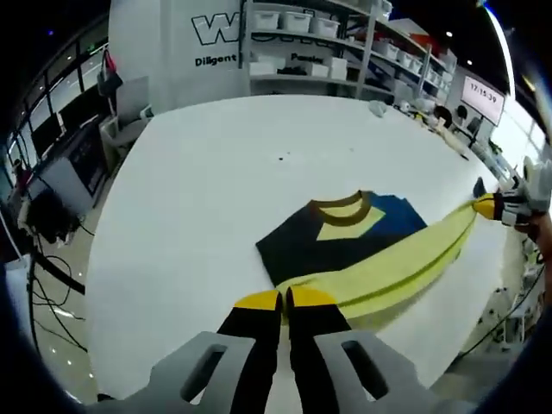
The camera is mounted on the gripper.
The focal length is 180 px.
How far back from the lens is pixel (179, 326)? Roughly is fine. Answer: Approximately 0.19 m.
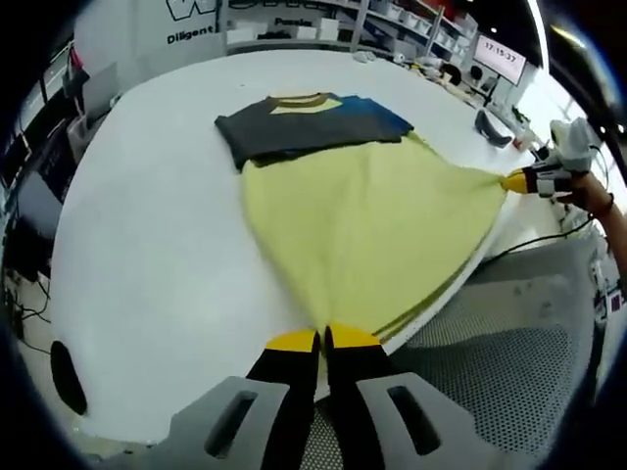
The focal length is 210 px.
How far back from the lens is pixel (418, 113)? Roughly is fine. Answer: Approximately 0.46 m.
